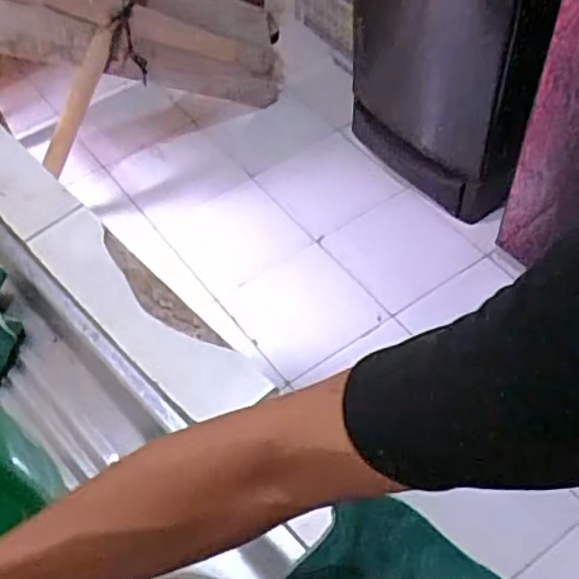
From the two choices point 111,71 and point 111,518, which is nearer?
point 111,518

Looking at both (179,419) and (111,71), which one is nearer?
(179,419)

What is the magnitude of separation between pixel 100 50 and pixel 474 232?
0.904 meters

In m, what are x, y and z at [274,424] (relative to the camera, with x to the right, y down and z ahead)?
(-0.007, 0.069, 0.355)

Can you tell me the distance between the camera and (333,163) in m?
1.802

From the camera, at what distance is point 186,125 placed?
187.1 cm

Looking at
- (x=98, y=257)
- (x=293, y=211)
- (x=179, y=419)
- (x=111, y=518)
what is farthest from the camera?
(x=293, y=211)

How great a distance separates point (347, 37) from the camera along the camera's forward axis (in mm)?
2061

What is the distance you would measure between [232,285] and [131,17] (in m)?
0.604

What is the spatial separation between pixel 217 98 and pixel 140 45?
0.874 feet

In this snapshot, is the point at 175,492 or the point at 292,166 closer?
the point at 175,492

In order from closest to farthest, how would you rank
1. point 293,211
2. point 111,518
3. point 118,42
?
point 111,518 → point 118,42 → point 293,211

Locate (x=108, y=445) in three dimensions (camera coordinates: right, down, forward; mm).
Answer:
(-149, 129, 574)

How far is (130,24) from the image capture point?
5.050ft

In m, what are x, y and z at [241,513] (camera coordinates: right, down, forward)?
(-0.026, 0.121, 0.371)

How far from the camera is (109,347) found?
0.610m

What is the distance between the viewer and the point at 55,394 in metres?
0.606

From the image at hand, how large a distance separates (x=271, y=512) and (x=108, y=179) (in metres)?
1.546

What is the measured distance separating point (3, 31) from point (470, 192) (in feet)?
3.391

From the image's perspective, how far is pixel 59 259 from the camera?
674 mm

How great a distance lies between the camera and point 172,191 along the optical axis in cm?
177.0

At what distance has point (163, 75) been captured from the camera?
1.681 m

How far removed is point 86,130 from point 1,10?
0.432 meters
